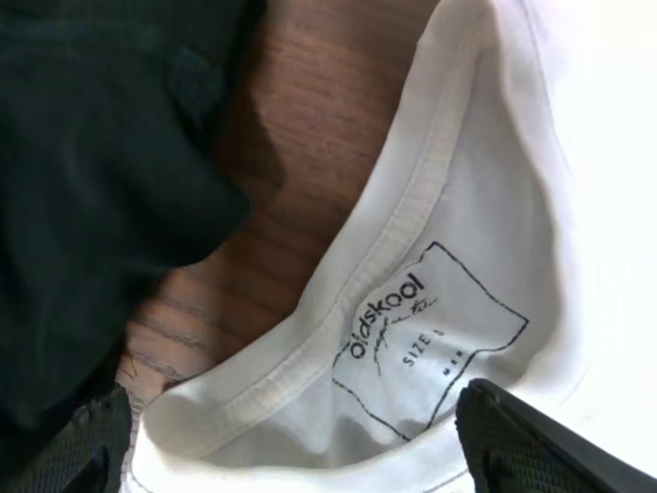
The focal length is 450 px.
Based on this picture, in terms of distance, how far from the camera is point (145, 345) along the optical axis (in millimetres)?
140

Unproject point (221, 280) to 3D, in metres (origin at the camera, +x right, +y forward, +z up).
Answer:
(-0.035, 0.144, -0.011)

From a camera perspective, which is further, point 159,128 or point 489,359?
point 489,359

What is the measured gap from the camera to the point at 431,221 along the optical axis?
0.491 feet

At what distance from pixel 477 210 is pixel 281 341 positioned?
0.253 feet

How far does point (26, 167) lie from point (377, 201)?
101 millimetres

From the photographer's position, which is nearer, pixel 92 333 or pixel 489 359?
pixel 92 333

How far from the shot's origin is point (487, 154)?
6.00 inches

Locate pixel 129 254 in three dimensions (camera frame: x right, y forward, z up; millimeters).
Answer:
(-52, 112, -2)

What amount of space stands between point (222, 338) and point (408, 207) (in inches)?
2.92

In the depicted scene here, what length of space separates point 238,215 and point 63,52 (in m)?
0.060

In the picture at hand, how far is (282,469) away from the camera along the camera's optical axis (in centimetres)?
13.2

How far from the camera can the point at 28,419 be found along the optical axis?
4.15 inches

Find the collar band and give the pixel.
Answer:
(403, 234)

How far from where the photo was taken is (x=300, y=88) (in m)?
0.154

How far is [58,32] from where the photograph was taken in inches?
4.25

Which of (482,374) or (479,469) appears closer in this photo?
(479,469)

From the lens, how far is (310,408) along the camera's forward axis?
0.457 feet
